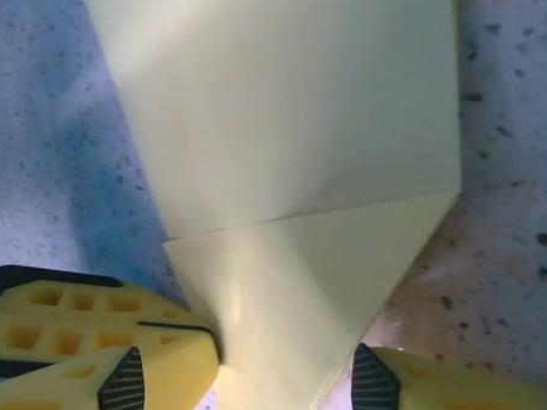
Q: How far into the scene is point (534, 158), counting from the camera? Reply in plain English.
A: The camera is 7.4 cm from point (534, 158).
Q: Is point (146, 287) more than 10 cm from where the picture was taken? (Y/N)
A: Y
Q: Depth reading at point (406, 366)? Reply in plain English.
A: Estimated at 8.1 cm.
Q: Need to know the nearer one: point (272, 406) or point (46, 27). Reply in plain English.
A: Point (272, 406), by the look of it.
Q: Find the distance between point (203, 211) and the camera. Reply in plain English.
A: The camera is 13.4 cm from point (203, 211).
